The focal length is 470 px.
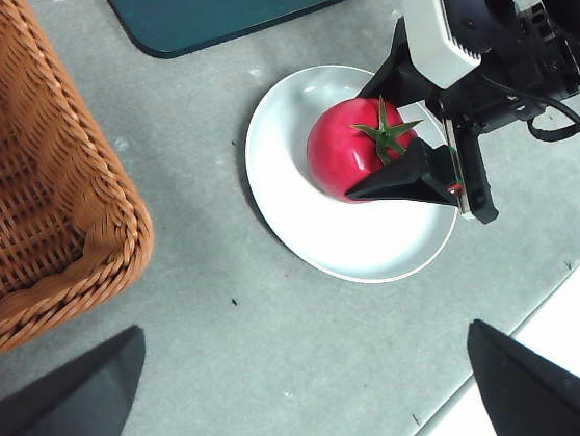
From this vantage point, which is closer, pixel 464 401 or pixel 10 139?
pixel 10 139

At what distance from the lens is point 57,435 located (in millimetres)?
88

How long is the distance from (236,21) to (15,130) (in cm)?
19.1

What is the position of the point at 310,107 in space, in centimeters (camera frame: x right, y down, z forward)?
(1.7, -9.2, 39.5)

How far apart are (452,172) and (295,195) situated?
0.395 ft

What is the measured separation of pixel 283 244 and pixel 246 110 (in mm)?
113

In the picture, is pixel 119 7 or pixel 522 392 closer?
pixel 522 392

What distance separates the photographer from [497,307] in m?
0.400

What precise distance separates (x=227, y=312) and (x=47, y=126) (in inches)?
6.32

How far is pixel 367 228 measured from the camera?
379 millimetres

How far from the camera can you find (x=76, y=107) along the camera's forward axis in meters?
0.272

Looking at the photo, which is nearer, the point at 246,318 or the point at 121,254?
the point at 121,254

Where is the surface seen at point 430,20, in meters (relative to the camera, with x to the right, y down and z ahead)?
(0.070, -0.098, 0.232)

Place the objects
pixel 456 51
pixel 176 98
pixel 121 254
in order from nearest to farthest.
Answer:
1. pixel 456 51
2. pixel 121 254
3. pixel 176 98

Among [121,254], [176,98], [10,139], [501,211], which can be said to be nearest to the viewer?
[121,254]

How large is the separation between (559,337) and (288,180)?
279mm

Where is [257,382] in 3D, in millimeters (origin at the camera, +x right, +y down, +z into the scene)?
(-22, 111, 319)

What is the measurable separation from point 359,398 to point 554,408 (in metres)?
0.273

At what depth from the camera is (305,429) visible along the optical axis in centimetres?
32.0

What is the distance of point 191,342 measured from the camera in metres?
0.314

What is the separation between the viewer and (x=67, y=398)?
0.090 meters

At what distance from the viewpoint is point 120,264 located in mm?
256

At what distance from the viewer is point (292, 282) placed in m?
0.350
